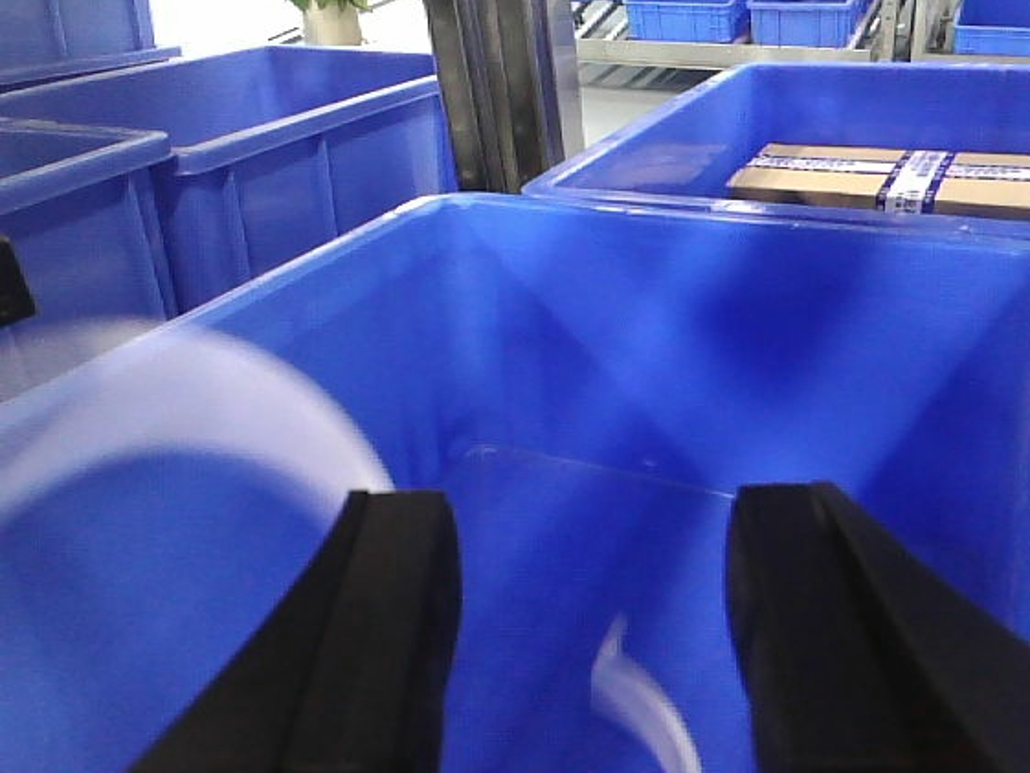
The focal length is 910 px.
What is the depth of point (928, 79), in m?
0.82
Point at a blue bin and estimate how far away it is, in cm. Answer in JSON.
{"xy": [735, 335], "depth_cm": 45.9}
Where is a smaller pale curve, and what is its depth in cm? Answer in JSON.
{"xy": [634, 707], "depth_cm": 38.2}
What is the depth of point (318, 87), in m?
1.03
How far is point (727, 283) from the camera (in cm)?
44.8
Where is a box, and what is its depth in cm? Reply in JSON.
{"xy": [900, 179], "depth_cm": 76.7}
